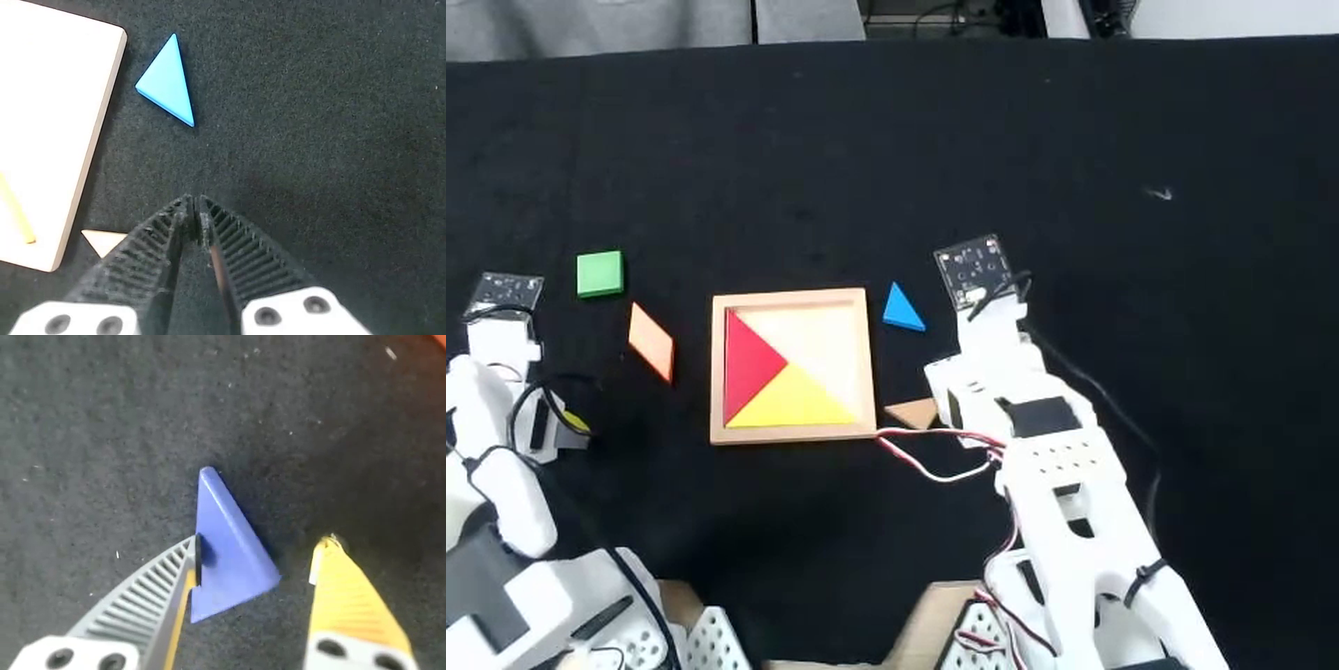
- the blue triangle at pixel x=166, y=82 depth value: 15.5cm
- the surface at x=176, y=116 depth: 15.7cm
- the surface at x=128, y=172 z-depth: 15.7cm
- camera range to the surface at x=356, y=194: 16.2cm
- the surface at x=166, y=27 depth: 16.7cm
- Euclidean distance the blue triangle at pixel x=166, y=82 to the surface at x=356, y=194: 11.1cm
